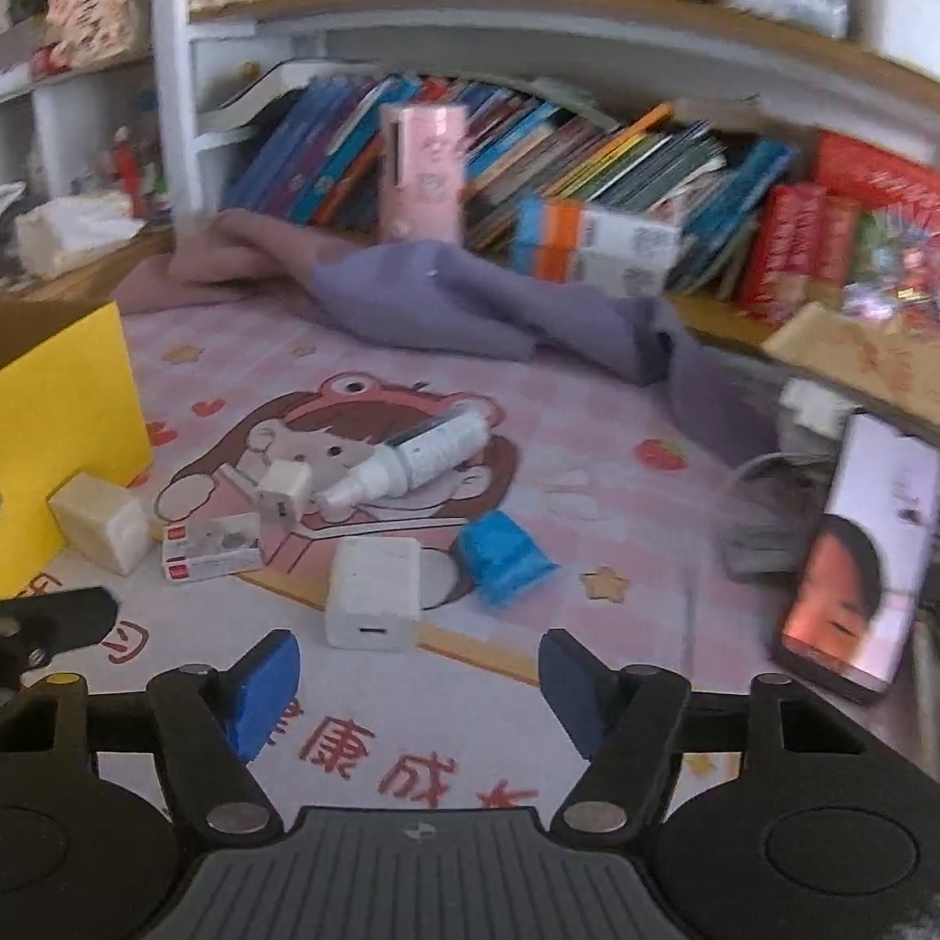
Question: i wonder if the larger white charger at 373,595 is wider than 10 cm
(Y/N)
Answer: N

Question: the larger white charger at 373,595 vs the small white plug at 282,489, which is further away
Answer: small white plug

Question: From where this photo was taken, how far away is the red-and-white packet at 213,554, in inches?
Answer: 11.9

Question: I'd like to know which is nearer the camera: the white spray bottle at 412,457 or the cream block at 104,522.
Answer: cream block

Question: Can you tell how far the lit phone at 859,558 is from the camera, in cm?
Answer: 26.0

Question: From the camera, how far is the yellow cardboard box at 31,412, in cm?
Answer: 27.3

